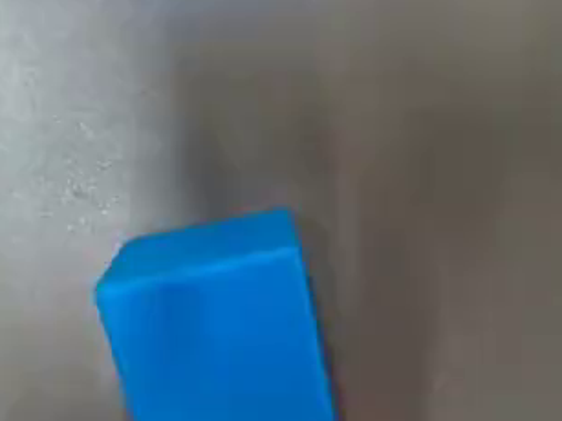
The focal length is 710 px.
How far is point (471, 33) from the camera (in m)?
0.138
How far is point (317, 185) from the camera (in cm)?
14.4
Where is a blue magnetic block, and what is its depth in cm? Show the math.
Pixel: (204, 306)
Edges: (116, 359), (313, 316)
Size in pixels = √((313 − 116)² + (359 − 316)²) = 202 px
Physical size ≈ 3.3 cm
Depth = focal length × physical size ÷ size in pixels = 710 × 3.3 ÷ 202 = 11.6 cm
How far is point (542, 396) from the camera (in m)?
0.163
